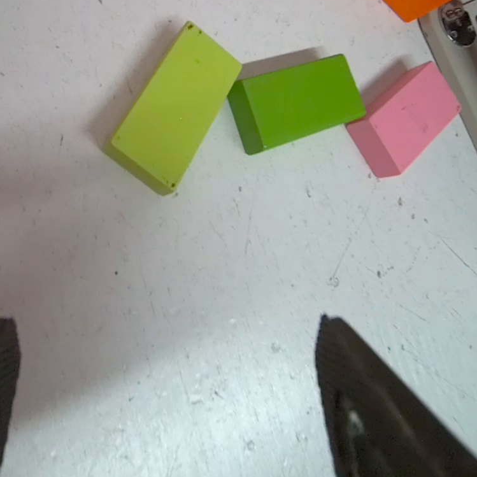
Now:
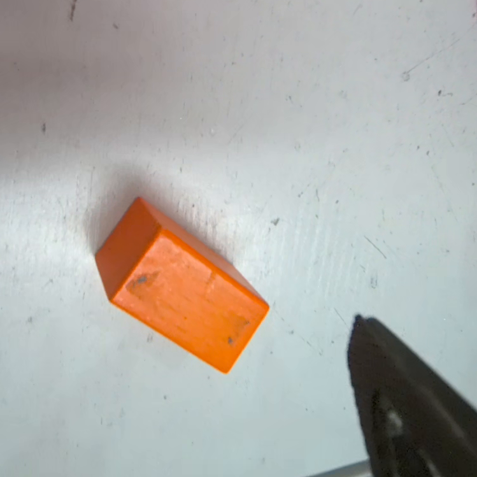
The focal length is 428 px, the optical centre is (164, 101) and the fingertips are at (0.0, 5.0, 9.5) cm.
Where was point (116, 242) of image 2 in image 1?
out of view
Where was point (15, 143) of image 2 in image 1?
out of view
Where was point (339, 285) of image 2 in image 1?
out of view
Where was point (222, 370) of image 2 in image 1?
out of view
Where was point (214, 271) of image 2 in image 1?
out of view
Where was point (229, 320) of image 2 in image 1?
out of view
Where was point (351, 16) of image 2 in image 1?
[245, 259]
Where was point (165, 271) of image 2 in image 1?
out of view
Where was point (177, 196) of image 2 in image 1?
out of view
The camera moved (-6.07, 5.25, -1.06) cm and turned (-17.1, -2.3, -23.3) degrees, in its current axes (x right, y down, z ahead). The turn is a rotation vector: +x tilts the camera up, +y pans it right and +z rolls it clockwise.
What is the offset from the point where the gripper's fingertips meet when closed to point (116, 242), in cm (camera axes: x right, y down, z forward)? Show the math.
Same point in image 1: out of view, so can't triangulate
Depth by eye ~ 16.2 cm
Right of the camera ~ -1.8 cm
Down from the camera ~ 5.0 cm
From the fingertips = (right, down, depth) - fingertips = (-1.8, 5.0, 16.2) - (0.0, 5.0, 9.5) = (-1.8, 0.0, 6.7) cm
If I closed now, would that point be between the fingertips? no
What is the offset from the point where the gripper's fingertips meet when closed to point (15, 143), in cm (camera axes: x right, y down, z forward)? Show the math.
Same point in image 1: out of view, so can't triangulate
Depth by eye ~ 15.2 cm
Right of the camera = (x - centre x) * depth / focal length = (15 - 164) * 15.2 / 428 = -5.3 cm
Down from the camera = (y - centre y) * depth / focal length = (143 - 101) * 15.2 / 428 = 1.5 cm
From the fingertips = (right, down, depth) - fingertips = (-5.3, 1.5, 15.2) - (0.0, 5.0, 9.5) = (-5.3, -3.5, 5.7) cm
If I closed now, would that point be between the fingertips? no
